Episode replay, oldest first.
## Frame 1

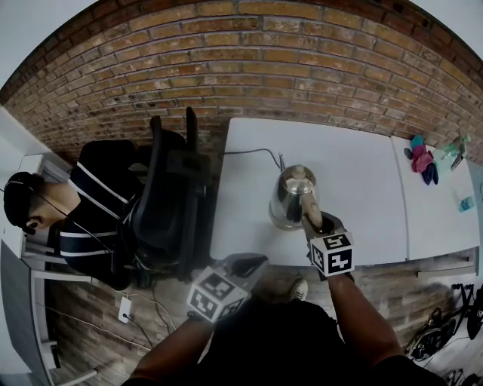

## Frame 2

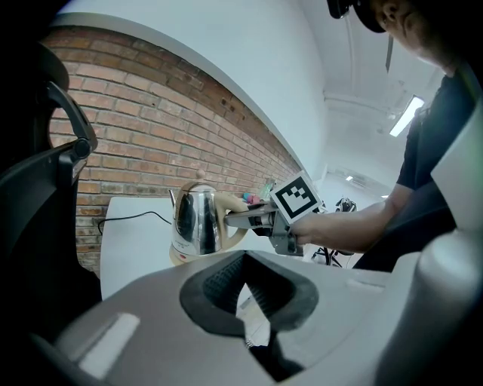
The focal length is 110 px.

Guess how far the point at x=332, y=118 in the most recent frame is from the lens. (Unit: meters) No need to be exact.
2.21
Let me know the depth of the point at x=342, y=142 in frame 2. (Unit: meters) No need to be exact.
2.41
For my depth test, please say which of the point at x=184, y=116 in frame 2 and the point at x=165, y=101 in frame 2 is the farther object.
point at x=184, y=116 in frame 2
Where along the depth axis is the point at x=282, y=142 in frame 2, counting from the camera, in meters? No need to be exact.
1.09
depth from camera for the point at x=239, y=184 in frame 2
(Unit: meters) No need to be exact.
0.98
